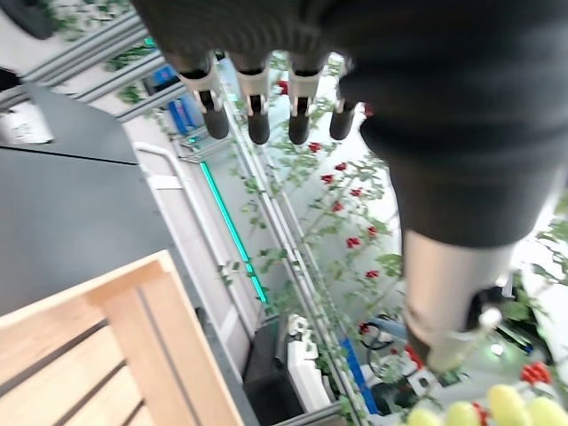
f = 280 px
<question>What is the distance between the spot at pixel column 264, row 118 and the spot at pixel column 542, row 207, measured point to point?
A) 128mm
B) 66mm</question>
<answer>A)</answer>
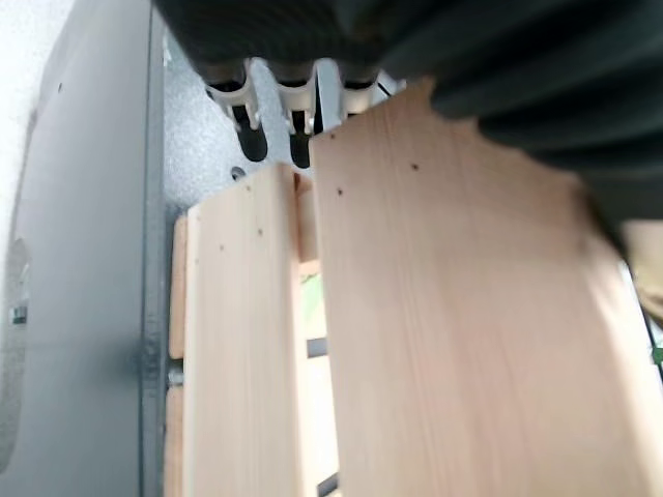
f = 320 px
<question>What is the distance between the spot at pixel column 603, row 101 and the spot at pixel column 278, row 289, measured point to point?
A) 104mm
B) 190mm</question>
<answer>A)</answer>
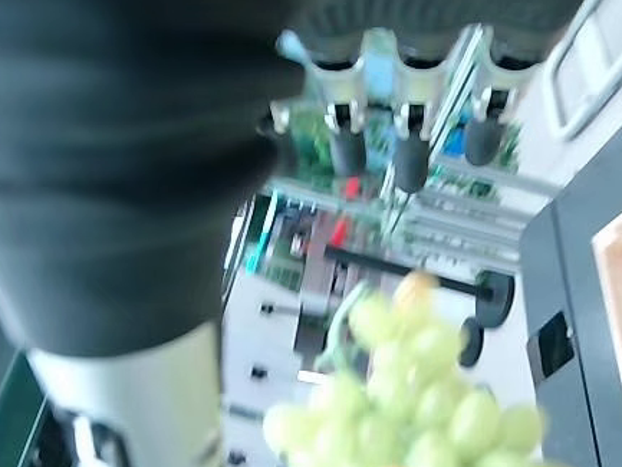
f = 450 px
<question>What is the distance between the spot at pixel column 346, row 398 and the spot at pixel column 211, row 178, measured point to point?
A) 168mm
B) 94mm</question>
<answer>B)</answer>
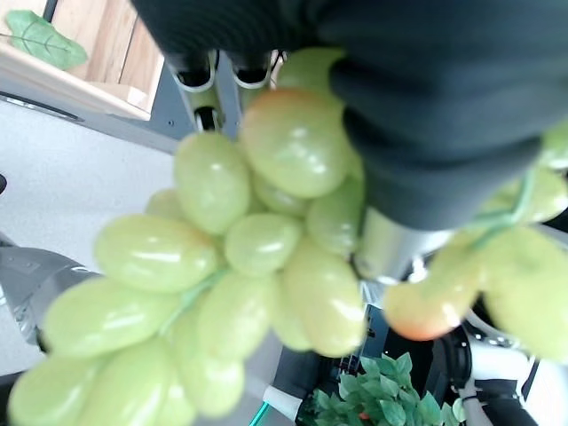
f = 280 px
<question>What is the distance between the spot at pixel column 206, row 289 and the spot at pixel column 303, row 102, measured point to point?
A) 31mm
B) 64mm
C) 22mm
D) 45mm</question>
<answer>B)</answer>
